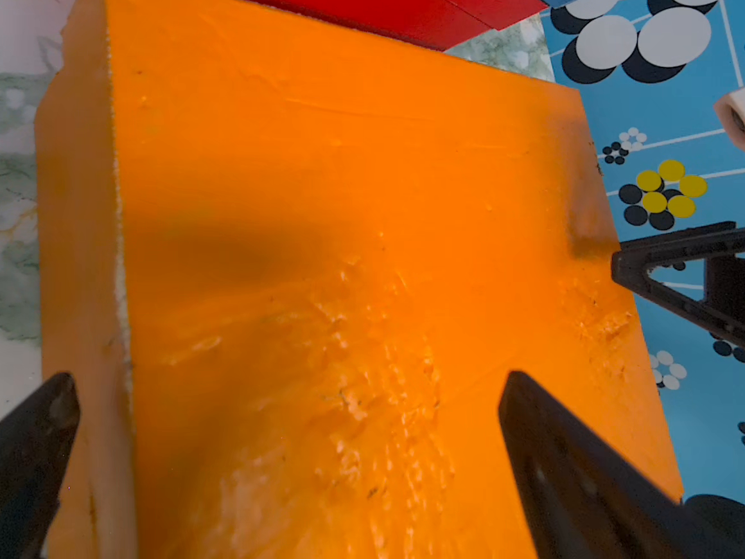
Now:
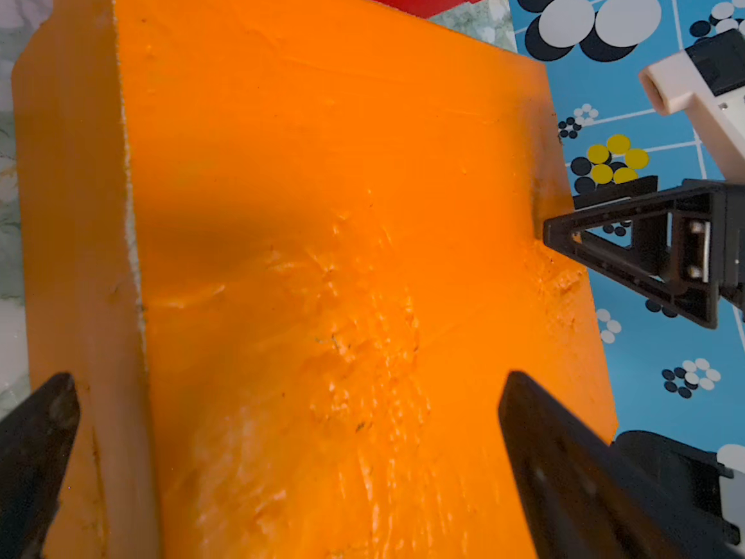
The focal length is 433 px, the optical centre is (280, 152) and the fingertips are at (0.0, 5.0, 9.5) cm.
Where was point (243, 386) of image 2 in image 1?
[240, 448]
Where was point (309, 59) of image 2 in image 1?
[315, 100]
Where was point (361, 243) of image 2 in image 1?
[372, 290]
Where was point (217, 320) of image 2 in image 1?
[211, 378]
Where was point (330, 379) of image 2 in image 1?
[338, 439]
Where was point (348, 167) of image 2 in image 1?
[358, 210]
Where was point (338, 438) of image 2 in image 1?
[347, 505]
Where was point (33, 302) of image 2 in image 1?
[48, 343]
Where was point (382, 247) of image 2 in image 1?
[396, 293]
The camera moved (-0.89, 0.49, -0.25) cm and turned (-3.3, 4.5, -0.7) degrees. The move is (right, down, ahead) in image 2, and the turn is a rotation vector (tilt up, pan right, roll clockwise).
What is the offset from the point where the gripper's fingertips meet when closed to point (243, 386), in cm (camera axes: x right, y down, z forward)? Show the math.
Same point in image 1: (240, 448)
Lens distortion: small
With the camera's turn undone = (240, 448) rotated by (3.3, -4.5, 0.7) degrees = (204, 415)
Shift in x = 204 - 243 = -39 px
Pixels from centre = 204 - 280 = -76 px
Depth = (focal length * move right - pixels from centre * move ahead) / shift = (433 * (-0.89) - (-76) * (-0.25)) / (-39) = (-385.37 - 19) / (-39) = -404.37 / (-39) = 10.4 cm
Right of the camera: about -0.9 cm
Down from the camera: about 5.3 cm
From the fingertips = (right, down, depth) - fingertips = (-0.9, 5.3, 10.4) - (0.0, 5.0, 9.5) = (-0.9, 0.3, 0.9) cm
Would the fingertips close on that exact spot? maybe
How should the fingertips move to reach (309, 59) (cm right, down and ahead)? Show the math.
Same point in image 1: (315, 100)
Lens distortion: small
With the camera's turn undone = (315, 100) rotated by (3.3, -4.5, 0.7) degrees = (282, 75)
Shift in x = 282 - 309 = -27 px
Pixels from centre = 282 - 280 = 2 px
Depth = (focal length * move right - pixels from centre * move ahead) / shift = (433 * (-0.89) - 2 * (-0.25)) / (-27) = (-385.37 - (-0.5)) / (-27) = -384.87 / (-27) = 14.3 cm
Right of the camera: about 0.9 cm
Down from the camera: about -2.8 cm
From the fingertips = (right, down, depth) - fingertips = (0.9, -2.8, 14.3) - (0.0, 5.0, 9.5) = (0.9, -7.8, 4.8) cm
Would the fingertips close on that exact spot? no
